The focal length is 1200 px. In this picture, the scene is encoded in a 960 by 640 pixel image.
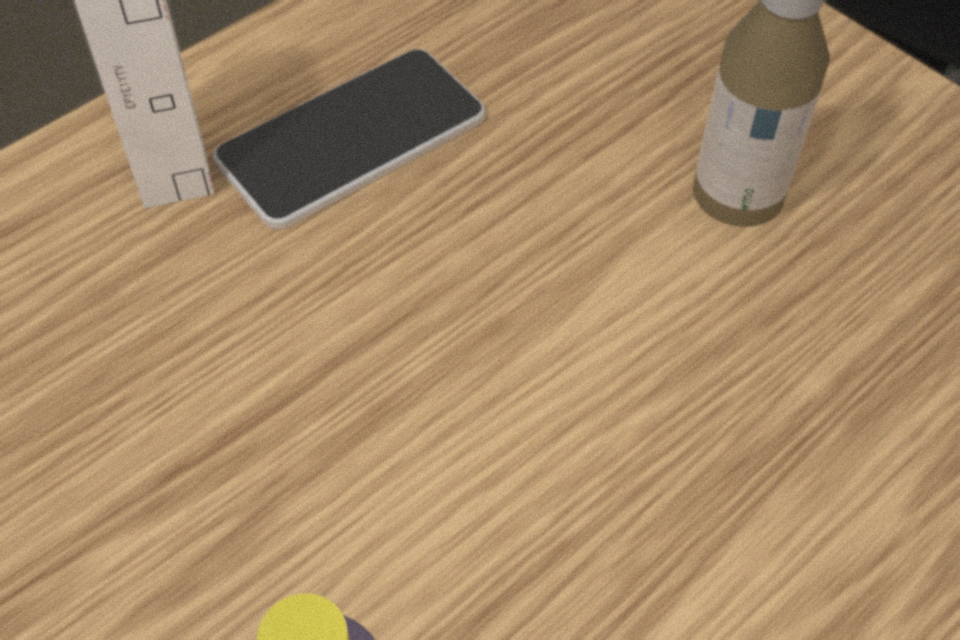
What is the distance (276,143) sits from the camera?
0.708 m

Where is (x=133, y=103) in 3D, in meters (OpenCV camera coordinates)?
(-0.181, -0.113, 0.625)

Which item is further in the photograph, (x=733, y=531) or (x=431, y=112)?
(x=431, y=112)

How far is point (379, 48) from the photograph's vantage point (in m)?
0.768

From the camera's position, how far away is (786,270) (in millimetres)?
665

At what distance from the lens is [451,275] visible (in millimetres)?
662

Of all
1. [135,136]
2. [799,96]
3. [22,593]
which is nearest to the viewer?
[22,593]

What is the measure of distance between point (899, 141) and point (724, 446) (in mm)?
248

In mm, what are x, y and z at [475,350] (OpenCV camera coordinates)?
(-2, 16, 632)

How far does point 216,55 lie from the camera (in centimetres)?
76.4

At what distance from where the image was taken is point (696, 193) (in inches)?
27.21

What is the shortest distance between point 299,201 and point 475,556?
237mm

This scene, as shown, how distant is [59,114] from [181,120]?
1321mm

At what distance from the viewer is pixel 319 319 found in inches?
25.34

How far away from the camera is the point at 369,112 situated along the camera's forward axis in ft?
2.373

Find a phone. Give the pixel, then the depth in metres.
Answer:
(347, 137), 0.711 metres

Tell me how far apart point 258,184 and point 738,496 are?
0.320 meters

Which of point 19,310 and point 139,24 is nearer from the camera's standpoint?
point 139,24
